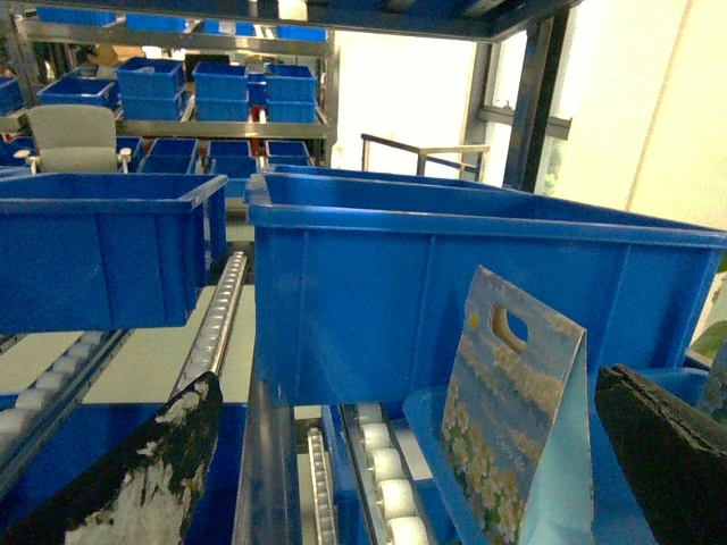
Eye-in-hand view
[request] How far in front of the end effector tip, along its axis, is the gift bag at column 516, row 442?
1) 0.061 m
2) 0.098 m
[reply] 2)
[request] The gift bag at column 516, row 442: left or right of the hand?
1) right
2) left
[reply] 1)
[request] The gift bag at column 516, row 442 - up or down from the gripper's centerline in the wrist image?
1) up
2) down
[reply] 2)
